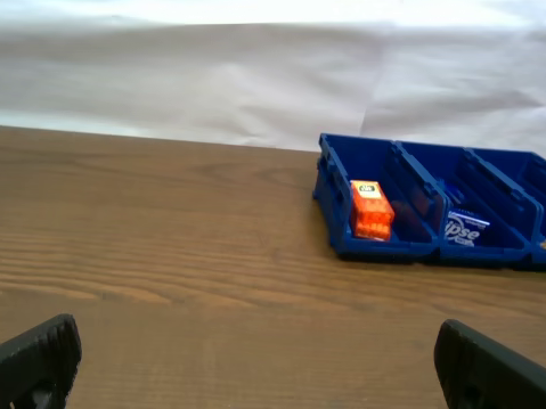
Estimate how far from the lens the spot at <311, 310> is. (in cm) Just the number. 33.3
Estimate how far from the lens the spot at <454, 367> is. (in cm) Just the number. 8.5
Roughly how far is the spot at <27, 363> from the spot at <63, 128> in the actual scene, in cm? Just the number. 61.3
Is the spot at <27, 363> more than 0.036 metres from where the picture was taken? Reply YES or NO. YES
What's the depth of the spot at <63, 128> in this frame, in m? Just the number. 0.589
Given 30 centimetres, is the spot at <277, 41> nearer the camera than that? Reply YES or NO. NO
